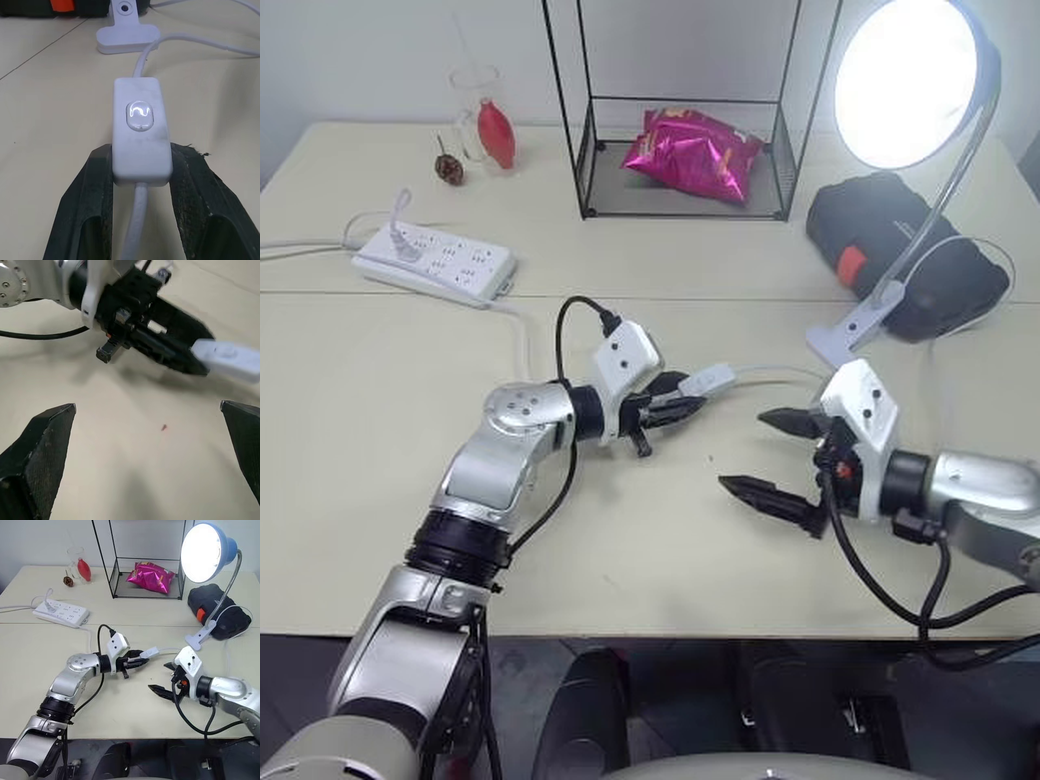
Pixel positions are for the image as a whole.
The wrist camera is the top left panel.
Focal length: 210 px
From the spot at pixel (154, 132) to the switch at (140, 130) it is 0.5 centimetres.
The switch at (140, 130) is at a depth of 8.6 centimetres.
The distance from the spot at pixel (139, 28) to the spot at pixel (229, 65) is 10.3 centimetres.
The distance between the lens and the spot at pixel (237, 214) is 6.0 centimetres.
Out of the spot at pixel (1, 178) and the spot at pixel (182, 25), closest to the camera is the spot at pixel (1, 178).
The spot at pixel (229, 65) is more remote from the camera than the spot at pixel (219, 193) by 15.0 centimetres.
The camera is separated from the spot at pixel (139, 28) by 23.9 centimetres.
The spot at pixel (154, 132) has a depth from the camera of 8.6 centimetres.
